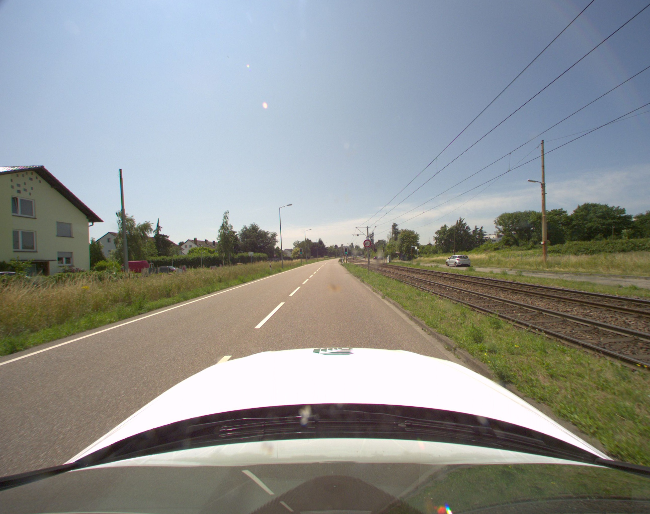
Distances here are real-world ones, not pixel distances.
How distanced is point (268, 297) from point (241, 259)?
5191cm

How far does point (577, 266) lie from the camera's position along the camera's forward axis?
18057 mm

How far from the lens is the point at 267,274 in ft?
70.2

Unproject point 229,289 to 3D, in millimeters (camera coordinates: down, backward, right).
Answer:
(1676, -12277, -5071)

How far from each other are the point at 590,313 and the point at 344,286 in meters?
8.41

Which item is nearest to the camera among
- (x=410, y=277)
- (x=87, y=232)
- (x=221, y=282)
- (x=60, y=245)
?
(x=221, y=282)

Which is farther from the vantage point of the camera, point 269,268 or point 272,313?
point 269,268

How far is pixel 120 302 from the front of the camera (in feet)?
27.6

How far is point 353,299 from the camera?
8434mm

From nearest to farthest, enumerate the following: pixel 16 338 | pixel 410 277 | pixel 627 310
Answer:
pixel 16 338
pixel 627 310
pixel 410 277

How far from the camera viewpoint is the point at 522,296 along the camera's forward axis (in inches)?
357

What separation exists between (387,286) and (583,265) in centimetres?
1764

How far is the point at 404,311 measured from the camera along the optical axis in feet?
21.2

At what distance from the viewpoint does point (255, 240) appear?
232 feet

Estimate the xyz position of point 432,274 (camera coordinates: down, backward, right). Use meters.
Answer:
(1.49, -19.51, 8.29)

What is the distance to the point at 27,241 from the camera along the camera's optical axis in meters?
20.5

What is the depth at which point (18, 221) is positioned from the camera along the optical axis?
63.3 ft

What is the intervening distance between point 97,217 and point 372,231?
39222 mm

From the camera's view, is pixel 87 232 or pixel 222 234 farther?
pixel 222 234

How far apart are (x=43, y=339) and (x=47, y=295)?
291cm

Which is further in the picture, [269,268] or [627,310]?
[269,268]

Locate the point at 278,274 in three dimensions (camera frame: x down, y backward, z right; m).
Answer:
(1.71, -22.20, -4.68)

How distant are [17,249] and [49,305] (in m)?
21.7
